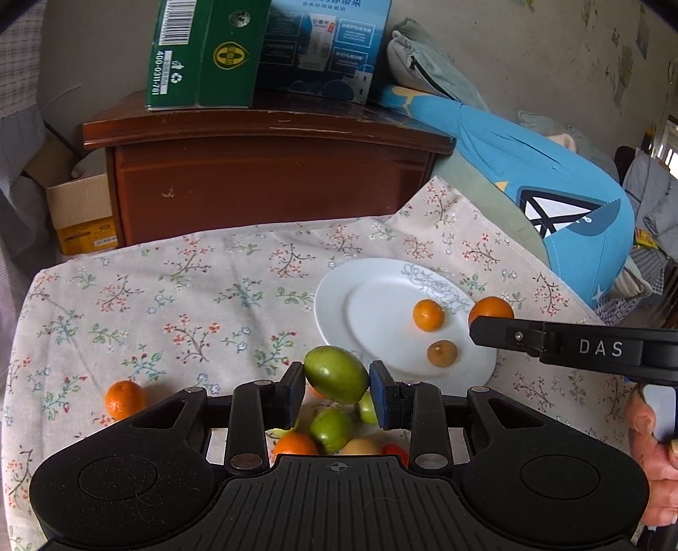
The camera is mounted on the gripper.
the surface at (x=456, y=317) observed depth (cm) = 36
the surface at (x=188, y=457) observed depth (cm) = 6
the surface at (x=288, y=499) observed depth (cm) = 5
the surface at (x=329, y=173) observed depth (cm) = 40
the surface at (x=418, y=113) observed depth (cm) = 48
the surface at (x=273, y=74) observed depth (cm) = 48
